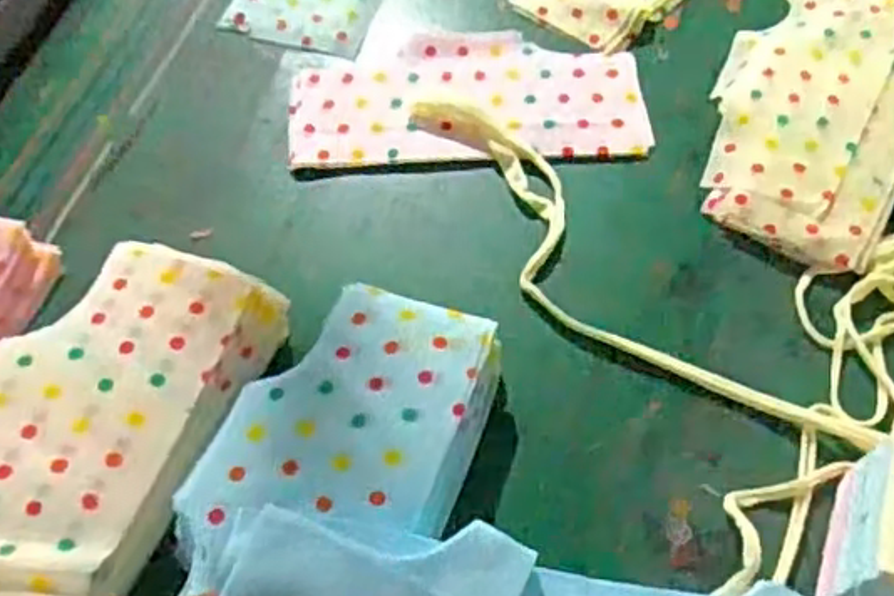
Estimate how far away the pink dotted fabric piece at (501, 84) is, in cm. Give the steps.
Edge pixels: (288, 109), (642, 93)
Actual size ≈ 29.7 cm
Size in pixels = √((642 − 288)² + (109 − 93)²) = 354 px
Focal length ≈ 990 px
Distance from the camera = focal length × actual size ÷ size in pixels = 990 × 29.7 ÷ 354 = 83.1 cm
